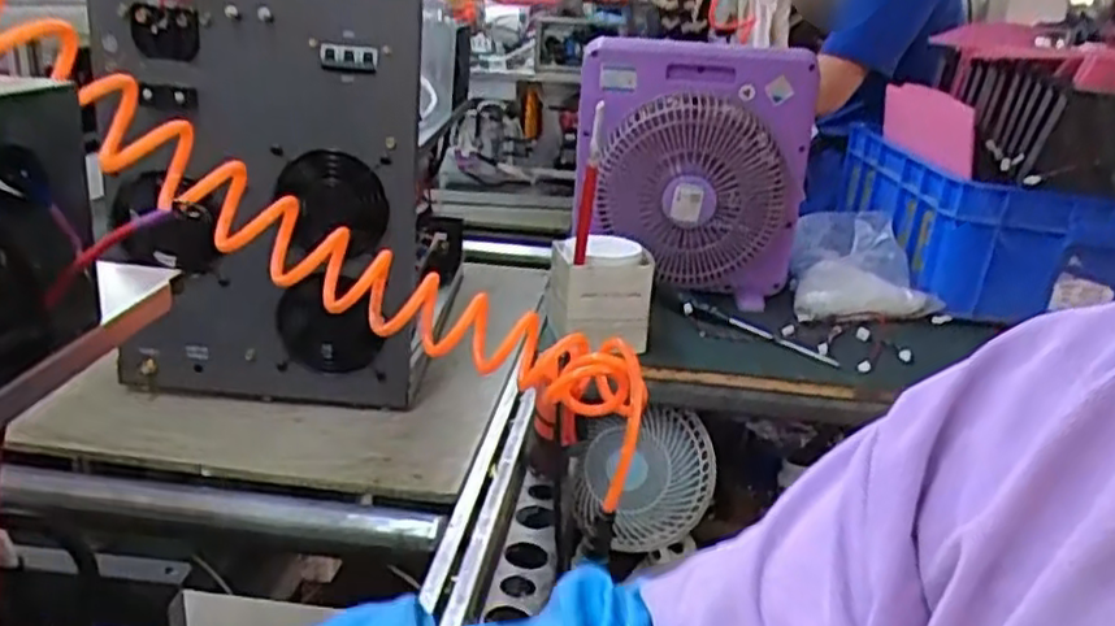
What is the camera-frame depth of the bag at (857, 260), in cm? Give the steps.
Edge pixels: (793, 304), (944, 304)
True span across the view: about 22.3 cm
Span in pixels = 944 - 793 = 151 px
Focal length: about 870 px
Distance from the camera = focal length * true span / span in pixels = 870 * 22.3 / 151 = 128.5 cm
